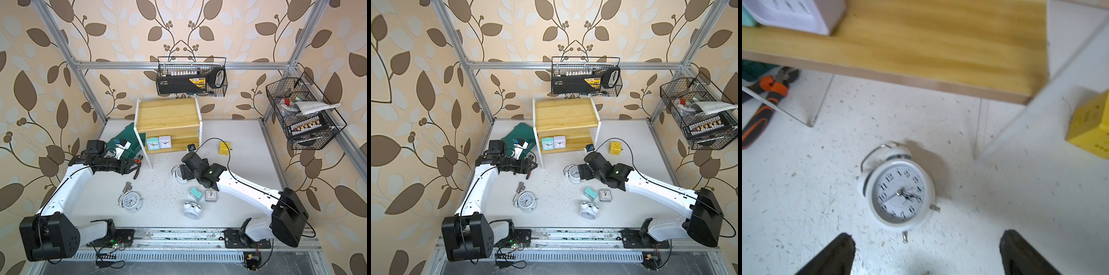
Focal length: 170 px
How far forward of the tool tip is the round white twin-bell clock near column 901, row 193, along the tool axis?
~100 mm
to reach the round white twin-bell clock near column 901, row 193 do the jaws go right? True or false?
false
